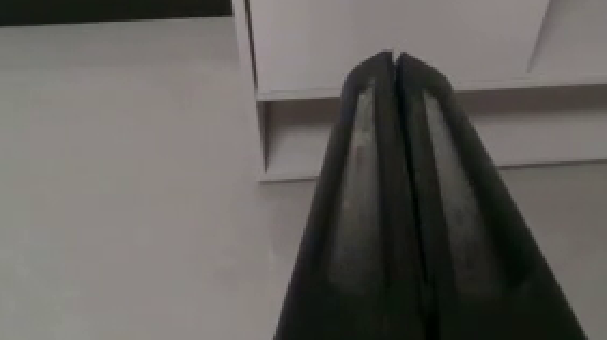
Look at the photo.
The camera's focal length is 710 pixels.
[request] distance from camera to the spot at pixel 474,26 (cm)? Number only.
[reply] 51.5
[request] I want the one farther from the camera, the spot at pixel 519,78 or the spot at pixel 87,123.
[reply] spot at pixel 87,123
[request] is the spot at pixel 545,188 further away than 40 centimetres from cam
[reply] yep
